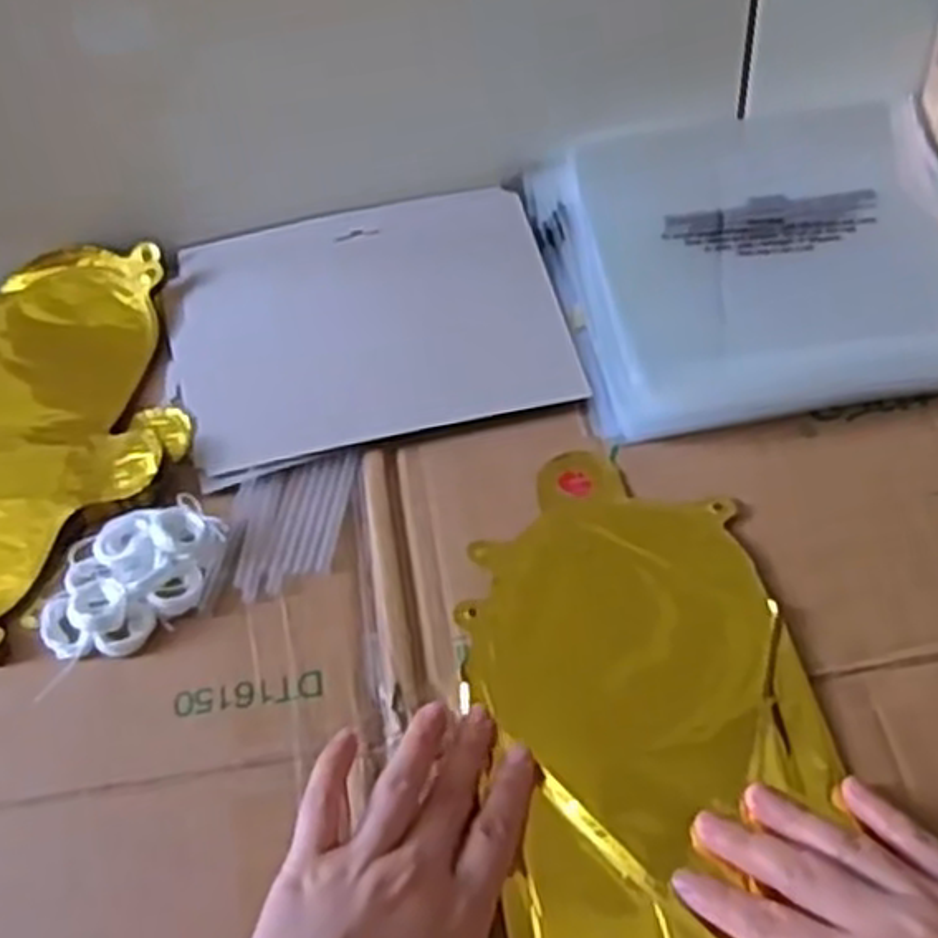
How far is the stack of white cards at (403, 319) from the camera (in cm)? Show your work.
Edge pixels: (163, 375), (554, 288)
Real span ≈ 21.2 cm
Span in the image = √((554 - 163)² + (375 - 288)²) = 401 px
Focal length ≈ 1140 px
Distance = focal length · real span / span in the image = 1140 · 21.2 / 401 = 60.3 cm
